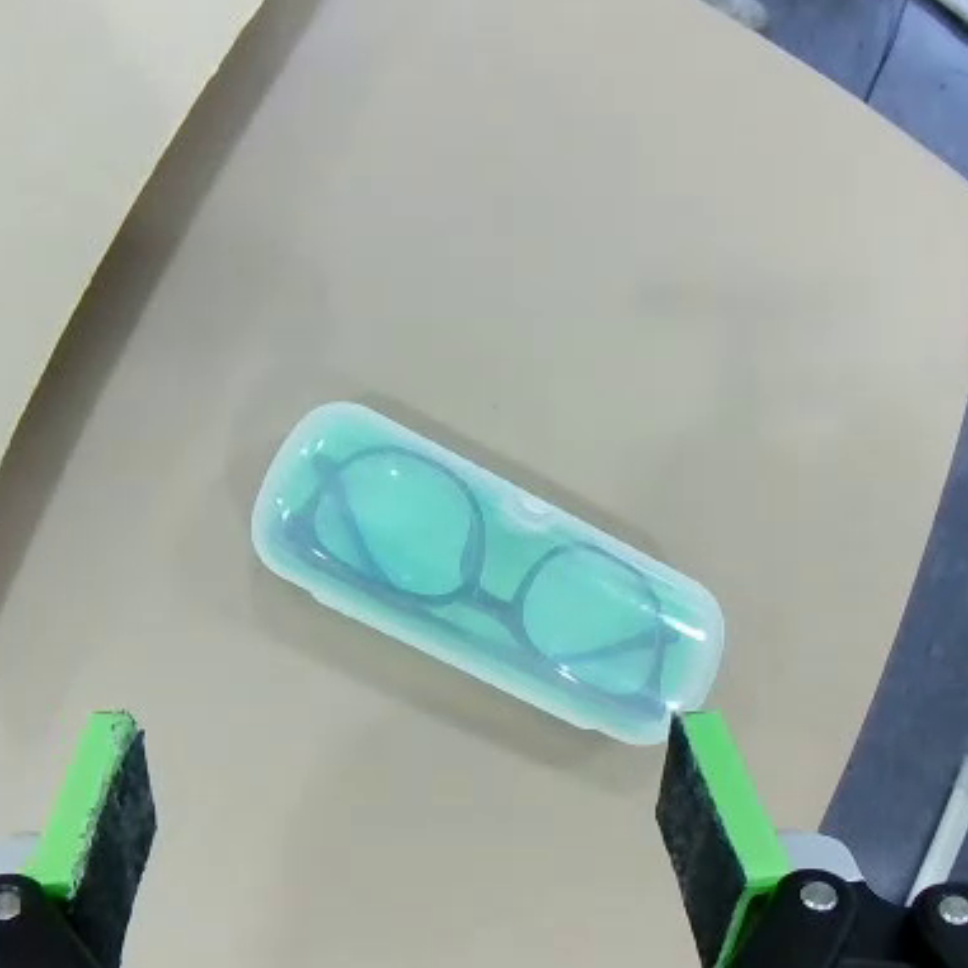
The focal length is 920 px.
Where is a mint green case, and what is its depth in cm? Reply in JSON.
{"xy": [412, 542], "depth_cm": 28.8}
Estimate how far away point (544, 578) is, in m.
0.295
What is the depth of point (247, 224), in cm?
30.7
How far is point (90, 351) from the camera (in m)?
0.293
